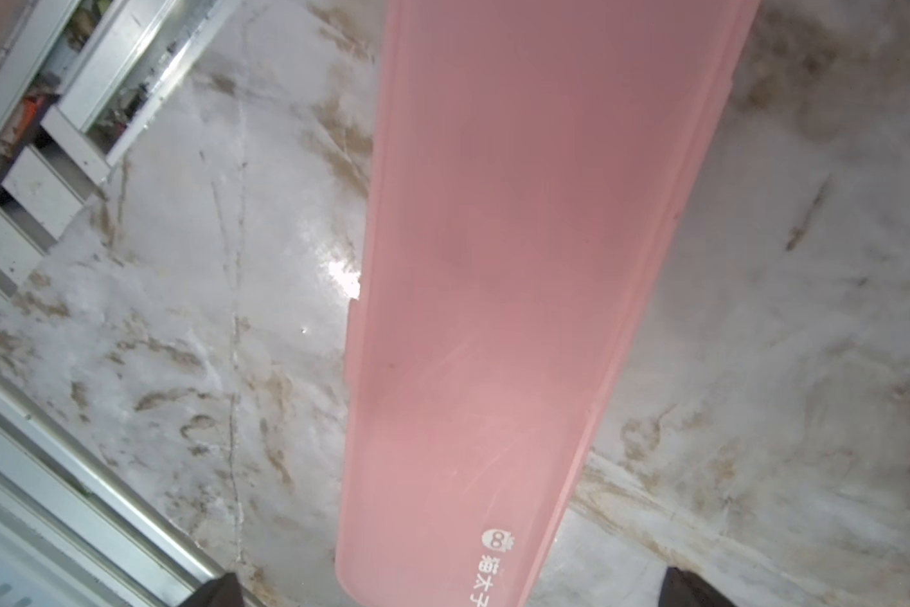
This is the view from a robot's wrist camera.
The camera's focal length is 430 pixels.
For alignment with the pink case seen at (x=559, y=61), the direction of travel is right.
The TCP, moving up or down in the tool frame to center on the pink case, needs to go 98mm up.
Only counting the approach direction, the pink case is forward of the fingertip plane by 48mm.
